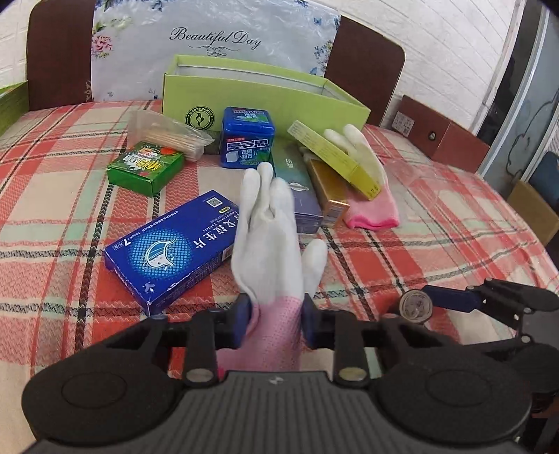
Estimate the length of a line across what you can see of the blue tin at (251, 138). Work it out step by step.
Real span: about 5.4 cm
Opposite edges: (221, 136), (273, 141)
Span in the image = sqrt((273 - 221)^2 + (141 - 136)^2) = 52 px
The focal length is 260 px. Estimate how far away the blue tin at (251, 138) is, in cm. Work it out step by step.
Distance = focal length * real span / span in the image = 260 * 5.4 / 52 = 27.0 cm
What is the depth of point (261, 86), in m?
0.263
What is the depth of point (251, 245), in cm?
14.6
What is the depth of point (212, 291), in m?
0.165
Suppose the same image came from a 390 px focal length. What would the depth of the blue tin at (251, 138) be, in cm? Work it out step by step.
Distance = focal length * real span / span in the image = 390 * 5.4 / 52 = 40.5 cm
